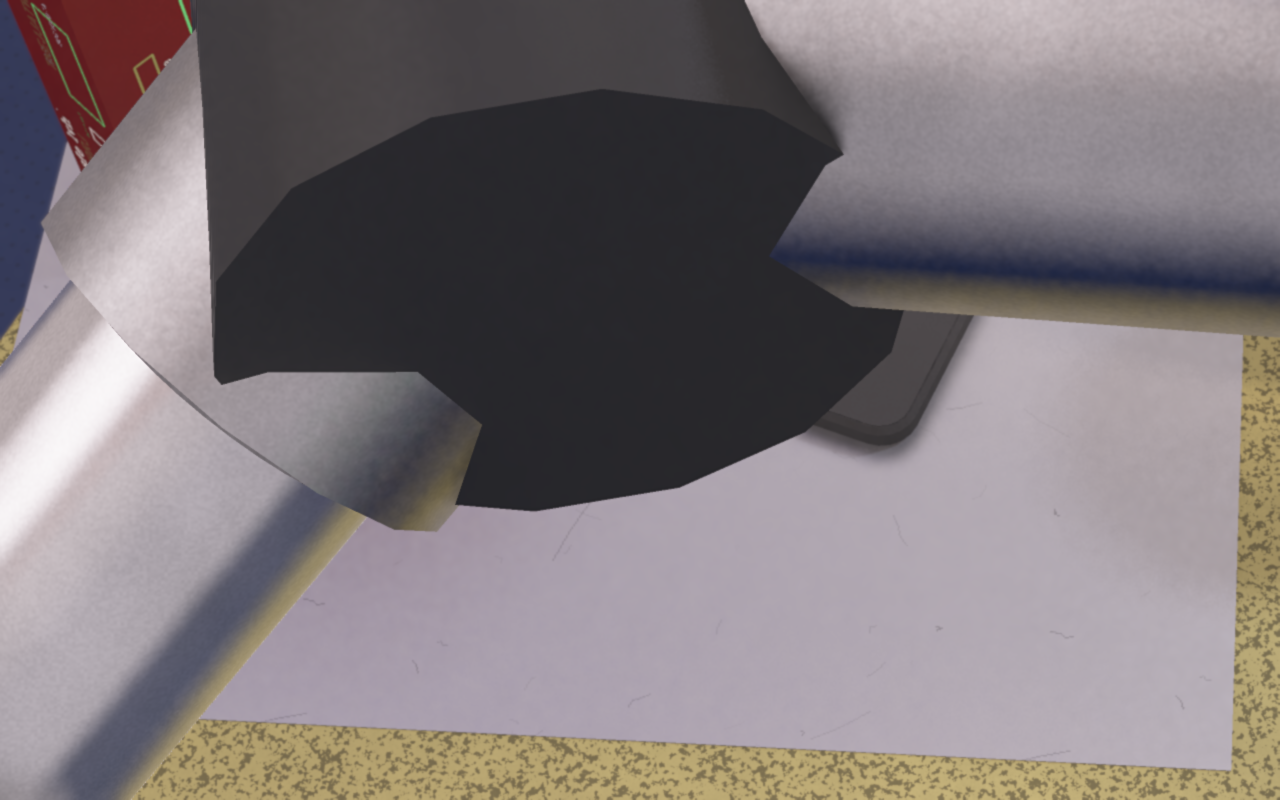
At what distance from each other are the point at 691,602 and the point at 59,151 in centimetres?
134.1

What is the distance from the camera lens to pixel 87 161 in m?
0.97

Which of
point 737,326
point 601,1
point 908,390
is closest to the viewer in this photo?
point 601,1

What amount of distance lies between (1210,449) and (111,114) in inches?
12.11

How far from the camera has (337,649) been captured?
900mm

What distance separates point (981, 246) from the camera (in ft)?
1.56

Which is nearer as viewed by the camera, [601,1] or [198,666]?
[601,1]

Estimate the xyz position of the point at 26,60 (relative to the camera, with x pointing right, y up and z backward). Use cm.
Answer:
(-39.7, 22.0, -220.8)

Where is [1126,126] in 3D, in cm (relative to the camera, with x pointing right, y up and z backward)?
(6.5, 3.7, -45.6)

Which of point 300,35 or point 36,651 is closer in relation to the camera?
point 300,35

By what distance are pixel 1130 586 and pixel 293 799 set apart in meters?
0.22

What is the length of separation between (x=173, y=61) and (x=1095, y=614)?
420mm

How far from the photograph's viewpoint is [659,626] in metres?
0.89

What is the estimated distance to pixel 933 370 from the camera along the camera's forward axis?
3.003 ft

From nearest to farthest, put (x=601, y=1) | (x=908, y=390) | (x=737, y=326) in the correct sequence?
(x=601, y=1) < (x=737, y=326) < (x=908, y=390)

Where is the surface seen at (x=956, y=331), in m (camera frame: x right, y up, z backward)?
(0.086, 0.019, -0.922)

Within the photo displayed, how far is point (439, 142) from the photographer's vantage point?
0.46 metres

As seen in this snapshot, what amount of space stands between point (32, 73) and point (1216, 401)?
1419mm

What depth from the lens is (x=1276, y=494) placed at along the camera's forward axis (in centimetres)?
89.1

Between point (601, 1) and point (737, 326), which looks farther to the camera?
point (737, 326)

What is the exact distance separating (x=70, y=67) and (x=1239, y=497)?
33.2cm

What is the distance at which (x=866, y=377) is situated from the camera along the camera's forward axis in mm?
916

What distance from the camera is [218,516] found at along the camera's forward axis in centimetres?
51.5
